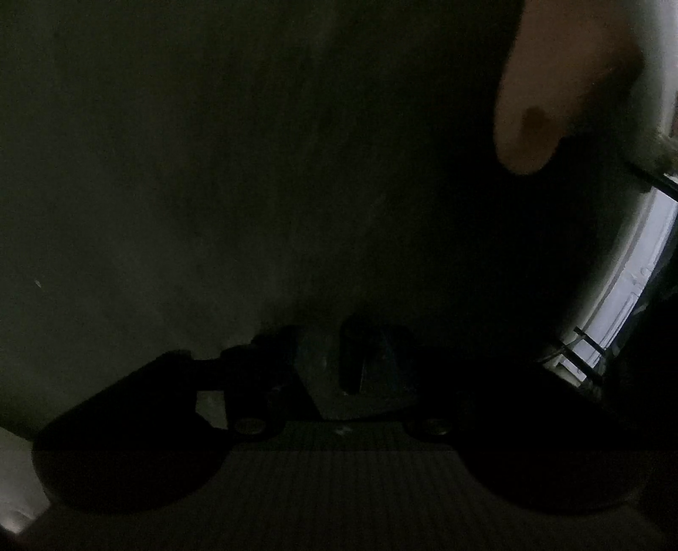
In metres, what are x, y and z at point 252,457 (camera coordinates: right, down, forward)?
(-0.016, 0.035, 0.047)

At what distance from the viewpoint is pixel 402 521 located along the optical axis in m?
0.035

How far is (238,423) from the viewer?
0.208 ft

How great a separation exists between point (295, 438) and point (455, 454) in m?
0.031

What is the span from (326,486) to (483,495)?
26mm

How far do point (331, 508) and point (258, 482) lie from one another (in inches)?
0.51

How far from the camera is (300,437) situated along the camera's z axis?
0.056m

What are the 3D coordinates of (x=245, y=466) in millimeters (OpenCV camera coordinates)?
(-17, 36, 45)

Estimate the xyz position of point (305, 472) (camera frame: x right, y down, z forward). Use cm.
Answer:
(-0.7, 3.6, 4.6)

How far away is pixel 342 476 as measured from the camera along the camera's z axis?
1.76 inches

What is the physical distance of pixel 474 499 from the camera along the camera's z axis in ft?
0.122

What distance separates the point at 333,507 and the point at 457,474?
22mm

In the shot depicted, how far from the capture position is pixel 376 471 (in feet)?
0.151

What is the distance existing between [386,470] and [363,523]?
0.48 inches

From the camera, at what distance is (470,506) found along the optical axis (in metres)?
0.036

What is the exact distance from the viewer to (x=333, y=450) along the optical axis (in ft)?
0.170

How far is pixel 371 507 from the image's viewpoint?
38 mm
